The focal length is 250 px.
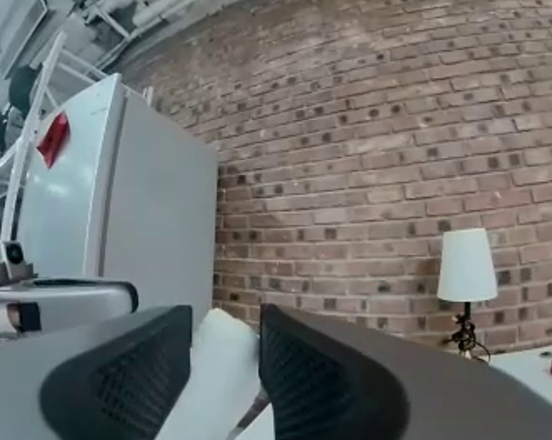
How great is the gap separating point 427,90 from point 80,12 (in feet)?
8.59

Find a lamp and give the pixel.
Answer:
(464, 270)

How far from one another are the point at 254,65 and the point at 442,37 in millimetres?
905

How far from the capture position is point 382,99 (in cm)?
91.0

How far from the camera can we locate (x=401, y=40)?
908 mm

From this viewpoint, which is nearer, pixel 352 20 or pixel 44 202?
pixel 44 202

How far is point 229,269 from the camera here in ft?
3.40

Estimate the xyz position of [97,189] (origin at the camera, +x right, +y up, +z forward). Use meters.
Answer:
(-0.440, 0.069, 0.527)

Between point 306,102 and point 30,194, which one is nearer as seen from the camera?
point 30,194

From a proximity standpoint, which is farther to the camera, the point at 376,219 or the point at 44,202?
the point at 376,219

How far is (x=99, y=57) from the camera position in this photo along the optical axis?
1718mm

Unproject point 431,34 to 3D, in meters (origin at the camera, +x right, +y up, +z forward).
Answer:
(0.702, 0.754, 0.859)

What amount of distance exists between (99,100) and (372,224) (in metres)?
0.95

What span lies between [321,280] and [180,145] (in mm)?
710

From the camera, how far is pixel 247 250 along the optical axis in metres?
1.02

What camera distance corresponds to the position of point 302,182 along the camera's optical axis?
3.229 feet

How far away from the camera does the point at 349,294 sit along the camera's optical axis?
2.812 ft

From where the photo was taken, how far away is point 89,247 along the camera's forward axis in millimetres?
504
